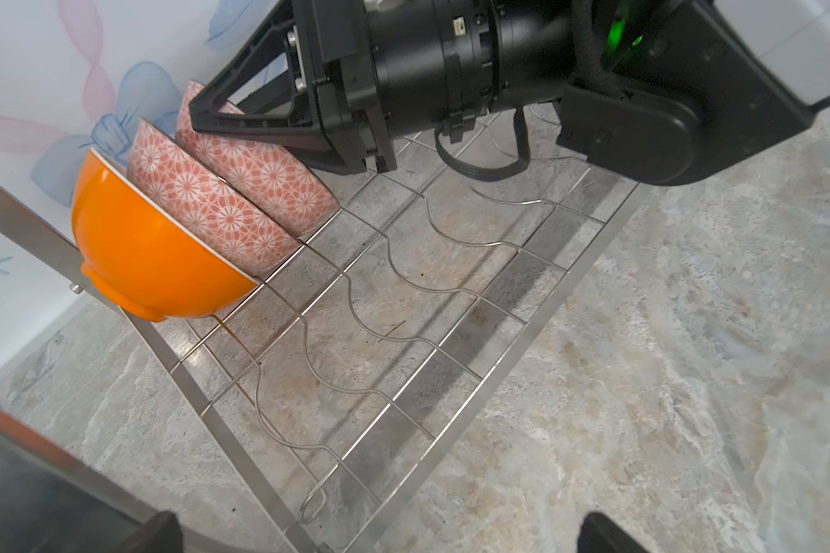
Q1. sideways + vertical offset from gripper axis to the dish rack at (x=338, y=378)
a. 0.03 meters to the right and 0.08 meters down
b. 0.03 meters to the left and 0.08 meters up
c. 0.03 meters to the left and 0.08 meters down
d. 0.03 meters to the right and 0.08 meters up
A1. c. 0.03 meters to the left and 0.08 meters down

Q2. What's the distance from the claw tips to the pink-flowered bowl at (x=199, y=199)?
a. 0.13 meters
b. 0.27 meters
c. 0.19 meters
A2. c. 0.19 meters

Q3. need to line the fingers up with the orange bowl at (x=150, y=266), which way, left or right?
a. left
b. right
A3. a. left

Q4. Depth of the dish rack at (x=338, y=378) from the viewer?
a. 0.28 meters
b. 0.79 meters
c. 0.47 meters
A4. a. 0.28 meters

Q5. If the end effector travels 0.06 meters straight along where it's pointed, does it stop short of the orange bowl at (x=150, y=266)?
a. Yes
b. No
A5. a. Yes

